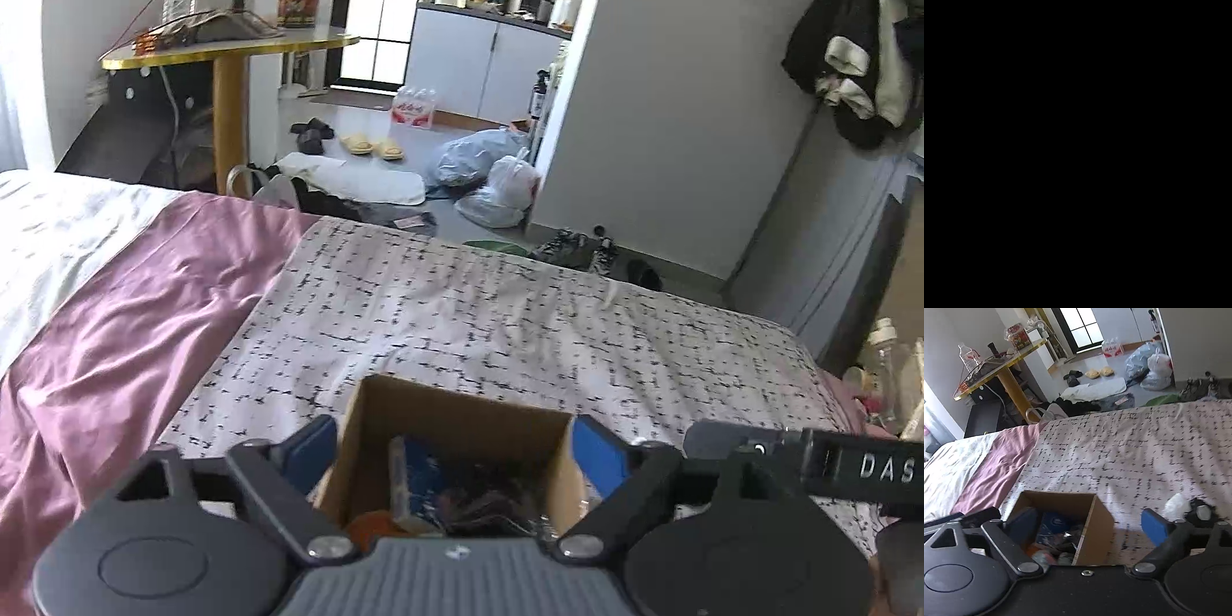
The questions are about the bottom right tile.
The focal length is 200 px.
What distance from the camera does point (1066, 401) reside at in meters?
1.514

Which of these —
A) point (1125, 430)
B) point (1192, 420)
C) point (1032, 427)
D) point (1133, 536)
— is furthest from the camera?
point (1032, 427)

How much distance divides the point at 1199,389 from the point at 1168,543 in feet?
4.544

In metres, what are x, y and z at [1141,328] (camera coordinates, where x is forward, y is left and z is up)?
(1.977, -0.768, 1.678)

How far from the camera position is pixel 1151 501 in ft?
1.125

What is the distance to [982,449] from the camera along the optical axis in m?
0.817

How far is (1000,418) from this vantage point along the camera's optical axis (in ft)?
4.205

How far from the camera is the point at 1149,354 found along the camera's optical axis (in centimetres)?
132.5

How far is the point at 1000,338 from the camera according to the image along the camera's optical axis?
134.5 cm

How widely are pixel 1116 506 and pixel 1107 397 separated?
1364mm

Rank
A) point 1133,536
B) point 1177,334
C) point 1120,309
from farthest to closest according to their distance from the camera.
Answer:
1. point 1120,309
2. point 1177,334
3. point 1133,536

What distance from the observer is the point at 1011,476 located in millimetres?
580

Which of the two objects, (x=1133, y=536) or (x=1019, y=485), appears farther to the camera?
(x=1019, y=485)

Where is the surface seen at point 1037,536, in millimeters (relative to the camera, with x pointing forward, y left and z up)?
(313, 69, -124)

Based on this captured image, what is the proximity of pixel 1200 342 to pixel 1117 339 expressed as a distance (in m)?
1.414

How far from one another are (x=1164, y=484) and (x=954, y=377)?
1.746m

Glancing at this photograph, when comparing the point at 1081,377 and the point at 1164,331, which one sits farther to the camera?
the point at 1081,377

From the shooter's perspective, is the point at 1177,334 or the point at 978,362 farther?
the point at 1177,334

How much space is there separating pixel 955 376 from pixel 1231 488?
1877 millimetres

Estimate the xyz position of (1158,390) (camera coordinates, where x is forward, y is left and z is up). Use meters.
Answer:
(1.366, -0.616, 0.550)

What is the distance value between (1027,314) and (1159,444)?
128.47 inches

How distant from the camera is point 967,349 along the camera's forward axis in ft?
2.602

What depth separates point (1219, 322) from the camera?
791 mm
